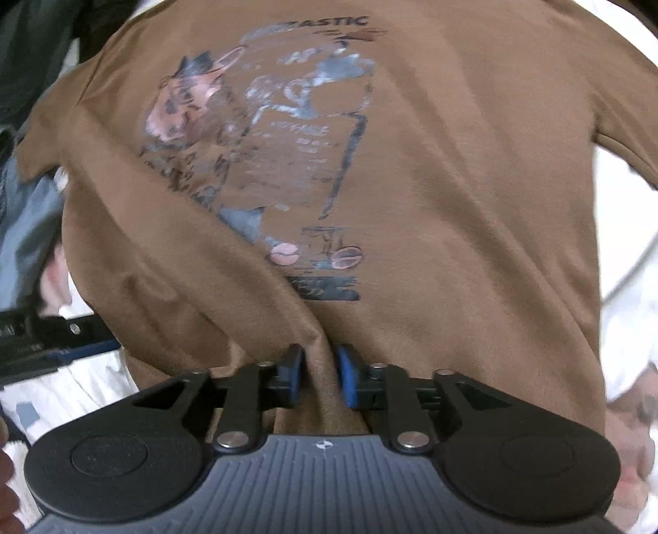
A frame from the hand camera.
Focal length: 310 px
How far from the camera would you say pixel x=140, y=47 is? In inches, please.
The camera is 9.5 inches from pixel x=140, y=47.

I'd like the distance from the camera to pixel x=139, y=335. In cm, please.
Roughly 14.7 centimetres from the viewpoint.

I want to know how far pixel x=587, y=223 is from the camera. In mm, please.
It's about 128 millimetres away.

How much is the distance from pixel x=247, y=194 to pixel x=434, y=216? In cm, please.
Straight line: 11.4 centimetres.

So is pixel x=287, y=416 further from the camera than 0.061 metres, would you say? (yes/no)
yes

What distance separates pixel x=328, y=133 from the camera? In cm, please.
Close to 17.8 centimetres.

